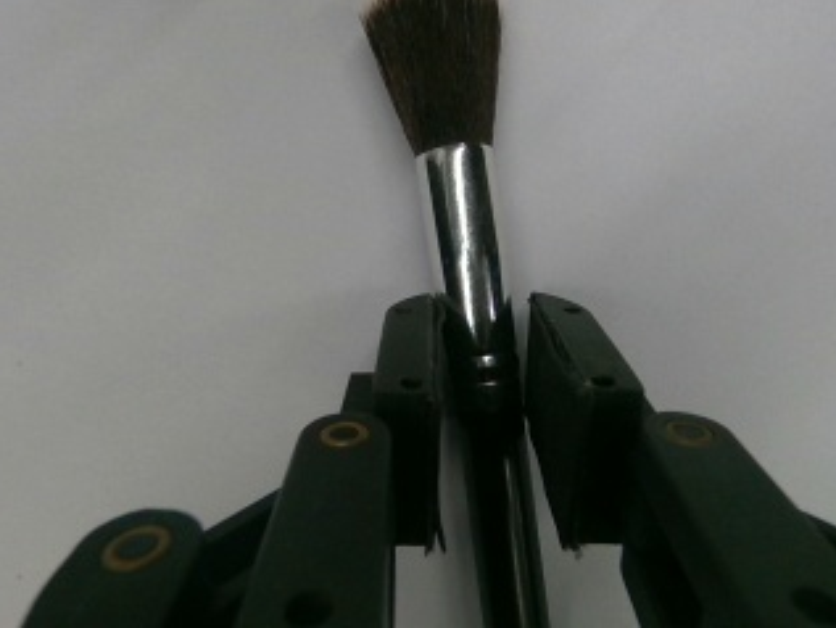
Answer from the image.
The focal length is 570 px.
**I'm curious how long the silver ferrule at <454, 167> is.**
Maybe 0.030m.

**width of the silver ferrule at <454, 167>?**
0.010m or so.

